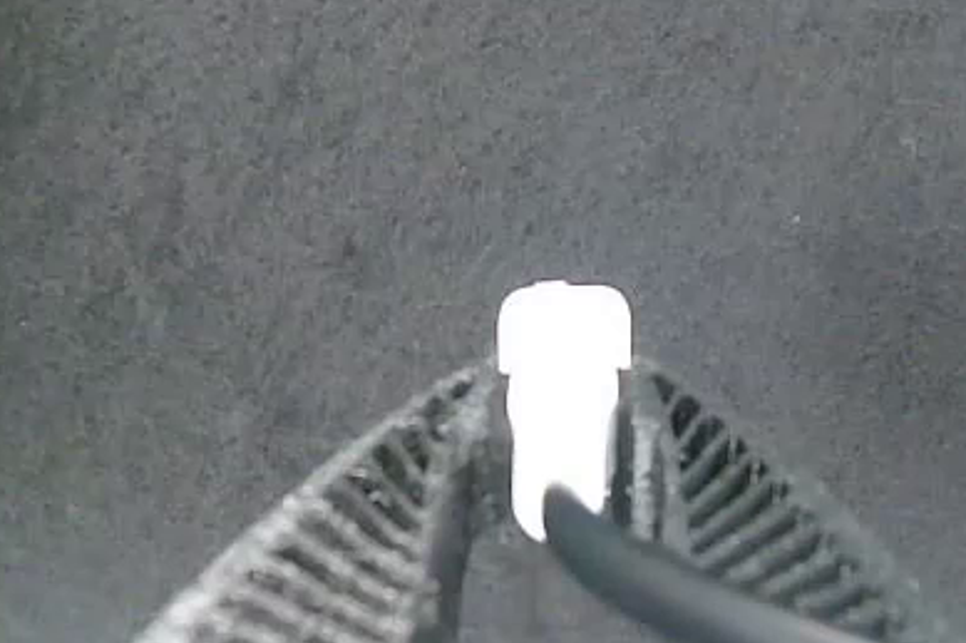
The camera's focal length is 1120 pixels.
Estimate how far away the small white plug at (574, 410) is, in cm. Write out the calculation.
True size ~ 1.2 cm
Edges: (507, 410), (617, 410)
Size in the image = 617 - 507 = 110 px
Depth = focal length * true size / size in the image = 1120 * 1.2 / 110 = 12.2 cm
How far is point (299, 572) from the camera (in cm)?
9.5
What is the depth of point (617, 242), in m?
0.216
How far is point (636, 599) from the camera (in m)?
0.096
